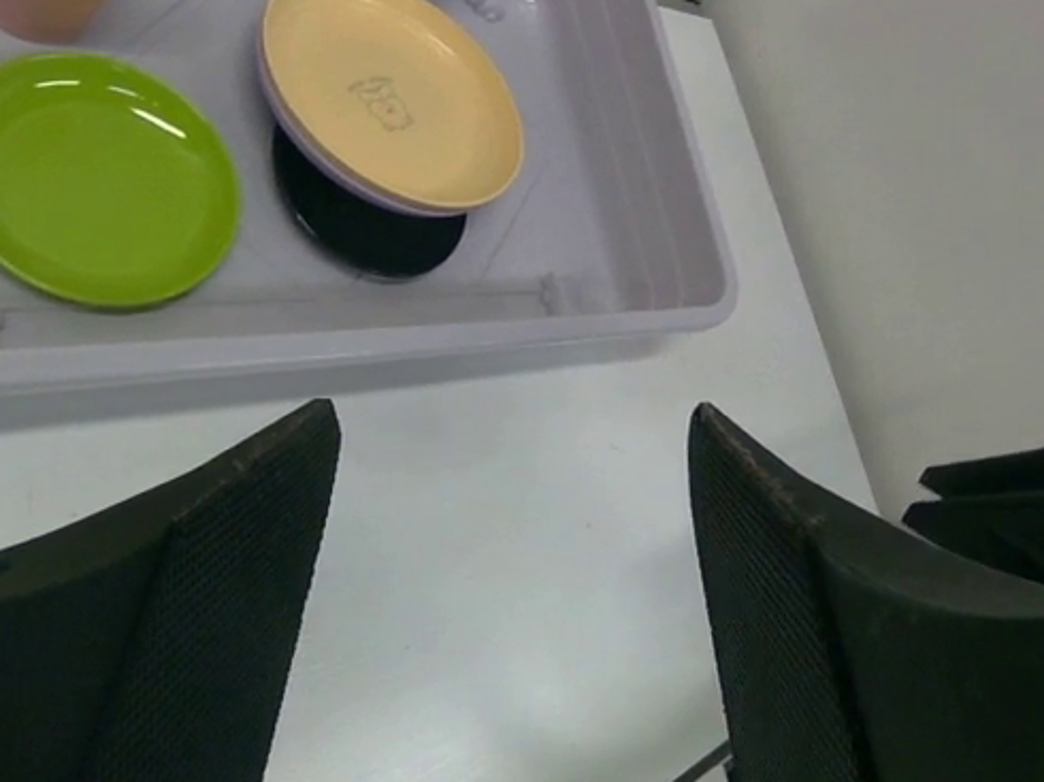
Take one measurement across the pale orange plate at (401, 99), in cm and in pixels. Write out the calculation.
Physical span: about 19.7 cm
Edge pixels: (263, 22), (522, 159)
Apparent span = sqrt((522 - 263)^2 + (159 - 22)^2) = 293 px
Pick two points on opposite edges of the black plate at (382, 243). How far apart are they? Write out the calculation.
Physical span: about 12.7 cm
Edge pixels: (275, 176), (443, 259)
Apparent span = sqrt((443 - 275)^2 + (259 - 176)^2) = 187 px
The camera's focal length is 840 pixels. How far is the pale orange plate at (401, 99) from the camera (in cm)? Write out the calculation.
Depth = focal length * physical span / apparent span = 840 * 19.7 / 293 = 56.5 cm
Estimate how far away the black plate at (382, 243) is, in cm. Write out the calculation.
Depth = focal length * physical span / apparent span = 840 * 12.7 / 187 = 57.0 cm
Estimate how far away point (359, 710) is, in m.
0.481
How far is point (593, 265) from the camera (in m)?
0.719
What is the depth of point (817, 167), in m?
0.947
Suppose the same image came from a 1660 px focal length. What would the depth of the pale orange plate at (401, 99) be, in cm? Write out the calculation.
Depth = focal length * physical span / apparent span = 1660 * 19.7 / 293 = 111.6 cm
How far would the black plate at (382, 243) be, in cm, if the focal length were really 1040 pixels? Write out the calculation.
Depth = focal length * physical span / apparent span = 1040 * 12.7 / 187 = 70.6 cm
